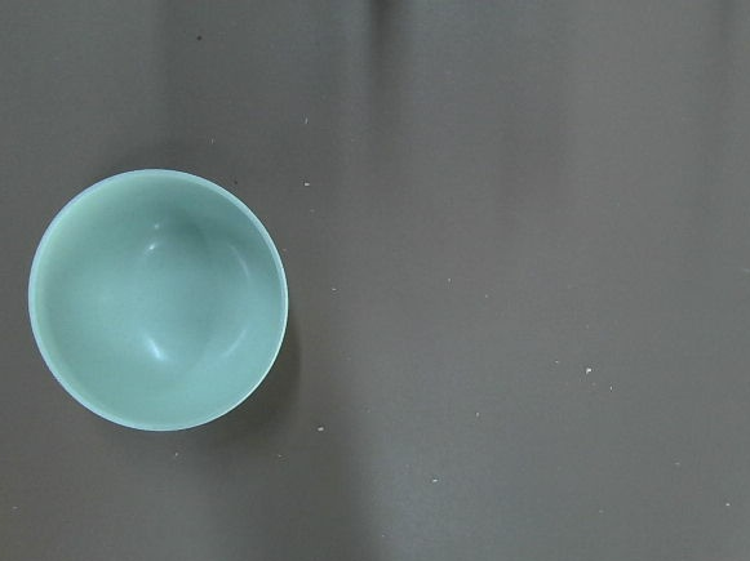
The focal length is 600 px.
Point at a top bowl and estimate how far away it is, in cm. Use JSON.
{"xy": [158, 299], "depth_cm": 35.6}
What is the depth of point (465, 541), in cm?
37.2
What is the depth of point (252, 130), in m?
0.354
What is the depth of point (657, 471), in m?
0.366
